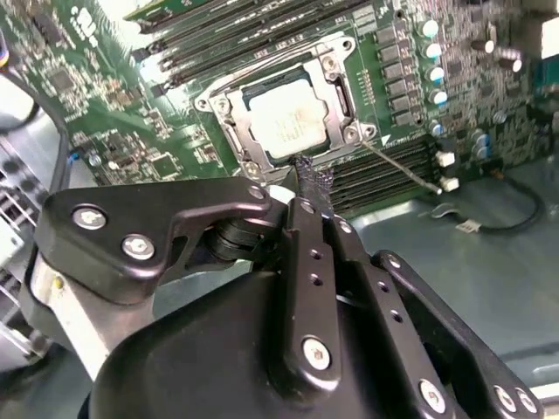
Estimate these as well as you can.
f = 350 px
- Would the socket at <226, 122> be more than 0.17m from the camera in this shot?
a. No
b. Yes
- b
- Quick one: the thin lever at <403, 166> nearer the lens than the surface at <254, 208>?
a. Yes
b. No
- b
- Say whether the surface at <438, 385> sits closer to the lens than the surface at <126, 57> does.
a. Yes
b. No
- a
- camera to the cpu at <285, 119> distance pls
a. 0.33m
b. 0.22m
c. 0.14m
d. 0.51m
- b
